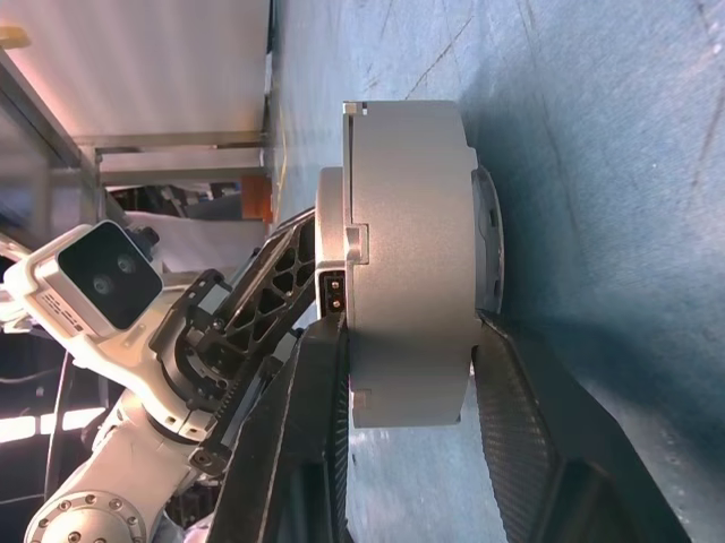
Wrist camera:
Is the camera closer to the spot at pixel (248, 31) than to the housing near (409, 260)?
no

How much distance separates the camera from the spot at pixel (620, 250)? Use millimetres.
It's roughly 83 mm from the lens.

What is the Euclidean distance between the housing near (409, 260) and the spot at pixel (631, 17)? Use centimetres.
Just about 5.7 cm.

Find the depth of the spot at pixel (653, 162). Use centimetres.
That's 7.5 cm.

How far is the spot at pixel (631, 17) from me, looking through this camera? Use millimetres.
About 77 mm from the camera.

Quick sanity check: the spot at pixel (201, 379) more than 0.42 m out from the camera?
no

